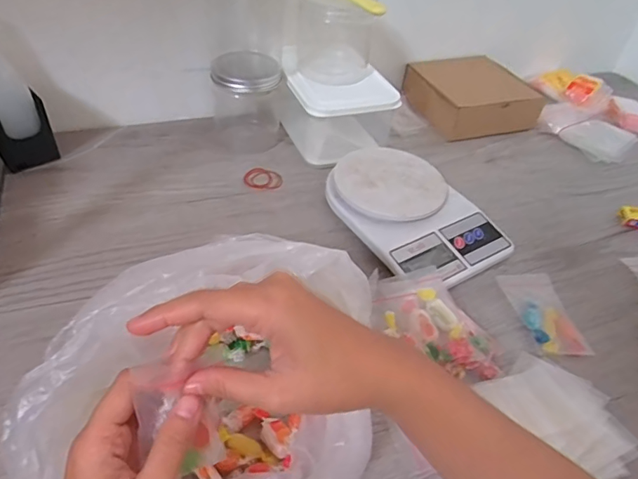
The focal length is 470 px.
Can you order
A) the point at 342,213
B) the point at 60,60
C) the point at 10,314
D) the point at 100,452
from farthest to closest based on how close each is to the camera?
1. the point at 60,60
2. the point at 342,213
3. the point at 10,314
4. the point at 100,452

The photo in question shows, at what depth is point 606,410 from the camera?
1.277 ft

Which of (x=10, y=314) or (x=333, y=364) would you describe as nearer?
(x=333, y=364)

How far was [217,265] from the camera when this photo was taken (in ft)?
1.045

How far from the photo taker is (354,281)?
33.8cm

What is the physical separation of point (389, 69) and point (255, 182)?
1.006 ft

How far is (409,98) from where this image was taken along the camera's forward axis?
76.9 cm

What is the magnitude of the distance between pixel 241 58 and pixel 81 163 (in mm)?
243

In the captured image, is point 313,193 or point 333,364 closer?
point 333,364

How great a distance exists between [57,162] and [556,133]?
2.330 feet

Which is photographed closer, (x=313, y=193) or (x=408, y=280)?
(x=408, y=280)

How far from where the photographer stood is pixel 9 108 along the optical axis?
1.786ft

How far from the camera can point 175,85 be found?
0.667m

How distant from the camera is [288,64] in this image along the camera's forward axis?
1.987 feet

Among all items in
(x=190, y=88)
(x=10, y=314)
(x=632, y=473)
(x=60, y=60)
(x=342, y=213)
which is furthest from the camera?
(x=190, y=88)

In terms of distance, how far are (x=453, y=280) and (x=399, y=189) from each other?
0.404ft

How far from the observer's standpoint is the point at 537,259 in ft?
1.743

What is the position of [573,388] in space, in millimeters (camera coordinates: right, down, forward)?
(214, 125, 401)

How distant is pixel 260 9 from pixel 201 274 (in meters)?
0.403

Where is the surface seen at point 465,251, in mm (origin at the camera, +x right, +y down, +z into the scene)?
(159, 13, 515)

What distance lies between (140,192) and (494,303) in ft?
1.361

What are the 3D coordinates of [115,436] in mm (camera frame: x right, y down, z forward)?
(-99, 96, 229)

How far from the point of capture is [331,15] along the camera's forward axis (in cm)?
56.7
